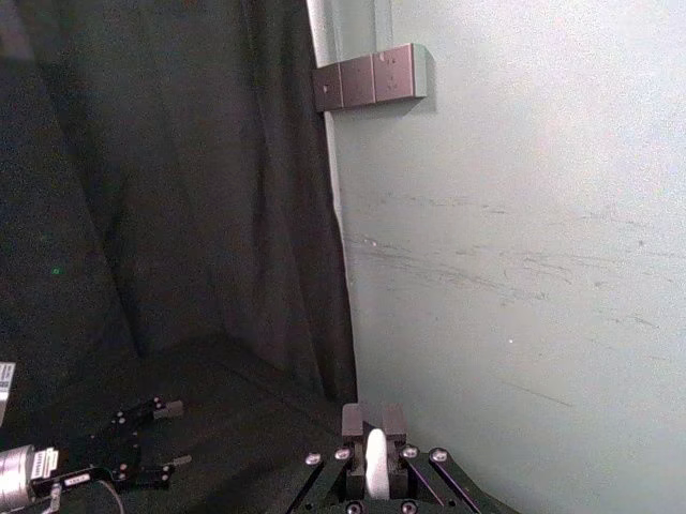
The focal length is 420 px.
Camera-to-spot at <370, 258> range? A rough figure will do.
=> About 943 millimetres.
Depth reading at the spot at <456, 156>? A rough figure will do.
=> About 724 millimetres.
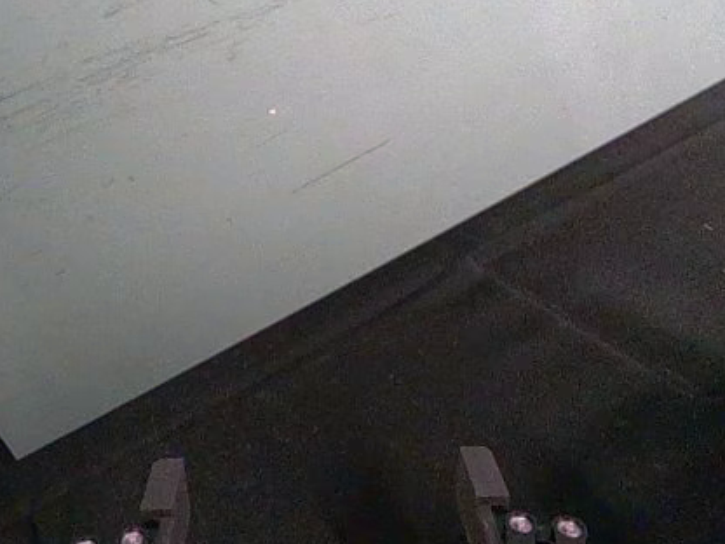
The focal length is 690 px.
Camera-to-spot at <384, 459> range? A rough figure will do.
=> About 347 millimetres.
Depth reading at the spot at <11, 143>? A rough figure will do.
=> About 583 millimetres.
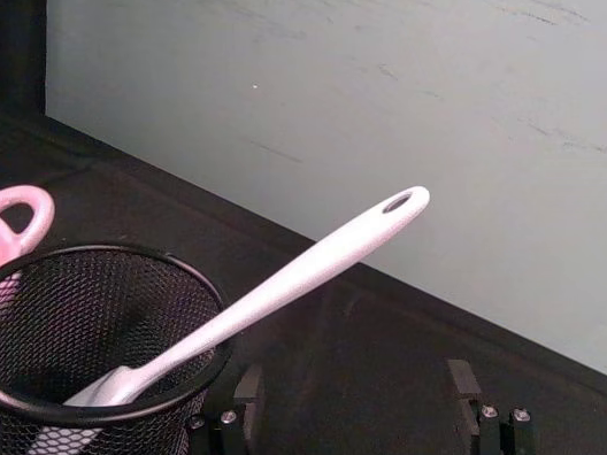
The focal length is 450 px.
Camera-to-spot at <525, 70> range? A rough figure will do.
=> About 576 millimetres.
Depth reading at the spot at <114, 161>? A rough figure will do.
=> About 493 millimetres.
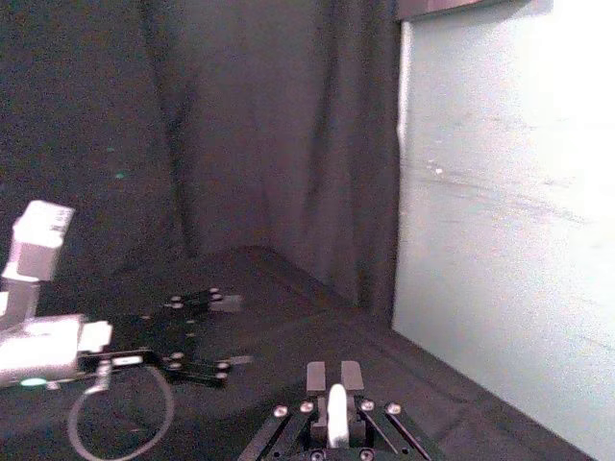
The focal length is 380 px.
Camera-to-spot at <428, 315> range? A rough figure will do.
=> About 881 millimetres.
Depth reading at the spot at <468, 272>? A rough figure will do.
=> About 766 millimetres.
